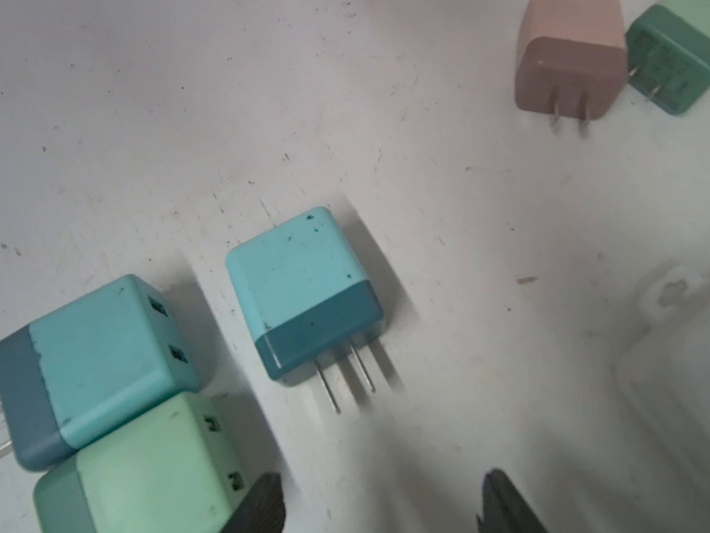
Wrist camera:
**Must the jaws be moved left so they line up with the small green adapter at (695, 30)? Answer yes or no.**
No.

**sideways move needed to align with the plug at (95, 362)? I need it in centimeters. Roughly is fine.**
It comes to 8 centimeters to the left.

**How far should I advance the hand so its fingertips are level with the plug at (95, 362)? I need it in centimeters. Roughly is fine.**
4 centimeters along the approach axis.

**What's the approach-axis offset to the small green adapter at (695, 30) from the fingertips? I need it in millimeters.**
Still 131 millimeters.

